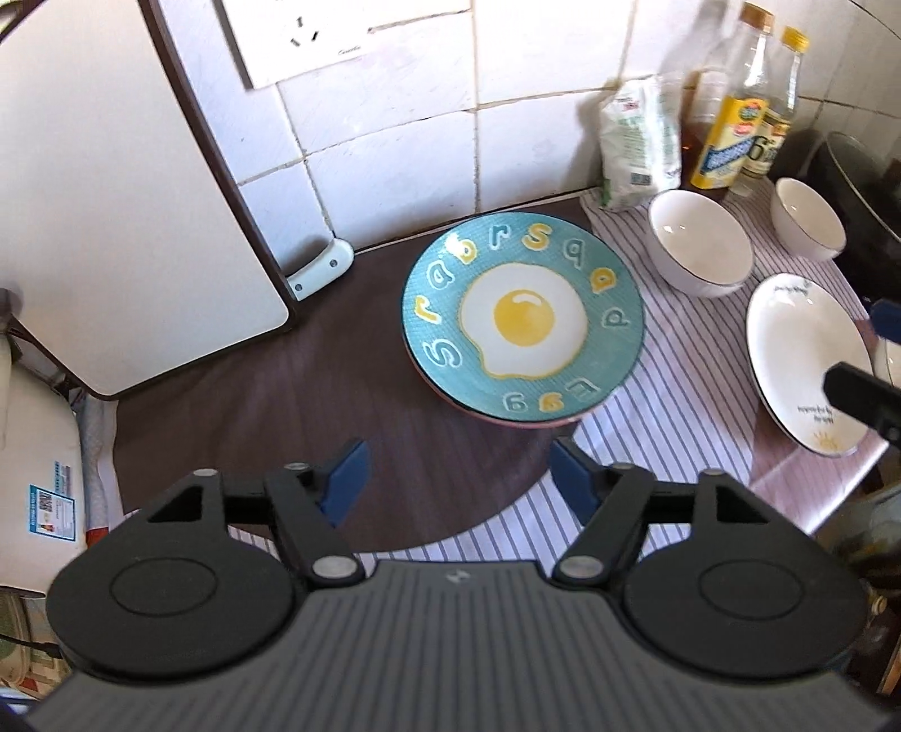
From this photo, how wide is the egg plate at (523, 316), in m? Roughly 0.20 metres
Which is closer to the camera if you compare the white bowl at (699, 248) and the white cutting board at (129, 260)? The white cutting board
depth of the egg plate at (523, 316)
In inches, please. Roughly 14 inches
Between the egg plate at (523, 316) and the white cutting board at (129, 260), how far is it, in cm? Roughly 33 centimetres
